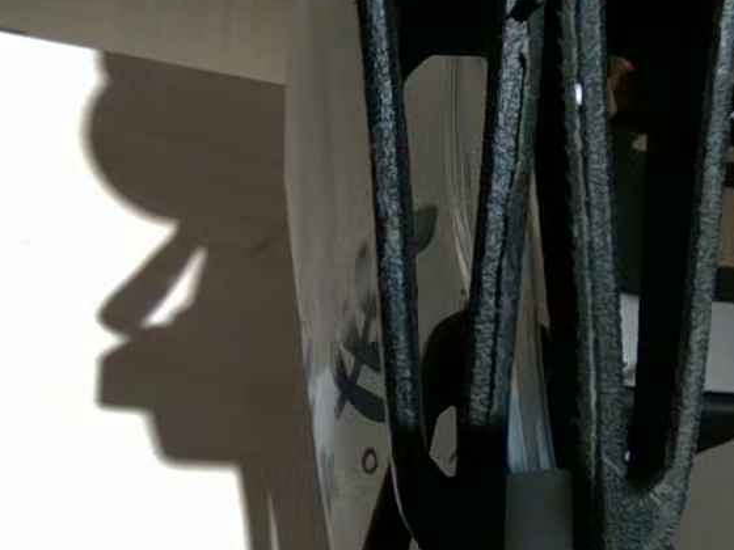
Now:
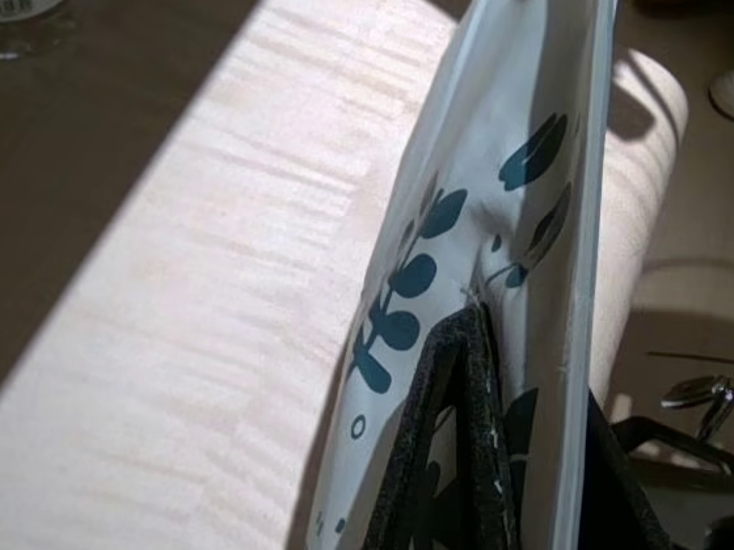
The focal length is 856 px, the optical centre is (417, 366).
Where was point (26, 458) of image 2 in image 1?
out of view
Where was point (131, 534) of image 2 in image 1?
out of view
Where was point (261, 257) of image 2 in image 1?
out of view
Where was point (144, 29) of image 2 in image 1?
out of view
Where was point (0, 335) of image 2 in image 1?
out of view
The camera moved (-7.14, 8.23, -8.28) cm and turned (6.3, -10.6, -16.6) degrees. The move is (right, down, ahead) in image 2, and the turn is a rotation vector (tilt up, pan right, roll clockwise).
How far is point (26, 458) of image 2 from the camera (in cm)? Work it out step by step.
In image 1: out of view, so can't triangulate
Depth ≈ 28.7 cm
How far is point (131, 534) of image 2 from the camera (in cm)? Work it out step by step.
In image 1: out of view, so can't triangulate
Depth ≈ 28.5 cm
